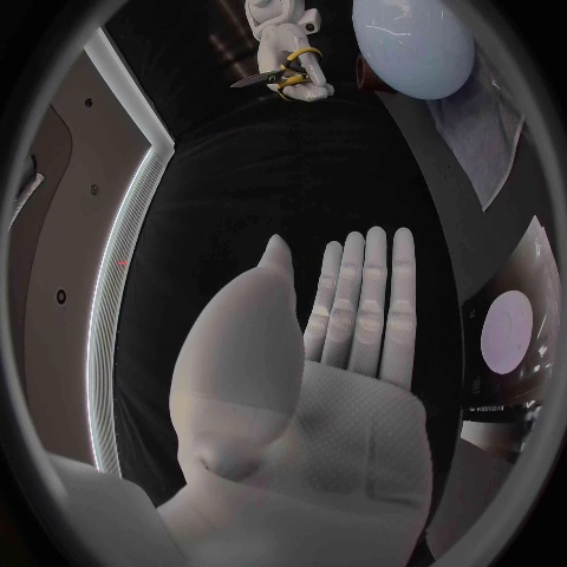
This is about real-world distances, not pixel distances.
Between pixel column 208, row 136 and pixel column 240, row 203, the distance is 80.6 cm.
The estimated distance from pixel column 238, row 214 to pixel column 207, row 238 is 18.5 cm.
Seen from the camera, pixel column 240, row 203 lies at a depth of 75.4 cm.
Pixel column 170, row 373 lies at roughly 60.0 cm from the camera.
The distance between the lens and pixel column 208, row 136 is 102.4 cm.
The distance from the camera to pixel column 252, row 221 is 70.6 cm.
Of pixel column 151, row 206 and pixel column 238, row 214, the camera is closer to pixel column 238, row 214.
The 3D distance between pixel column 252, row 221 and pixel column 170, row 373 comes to 69.6 cm.
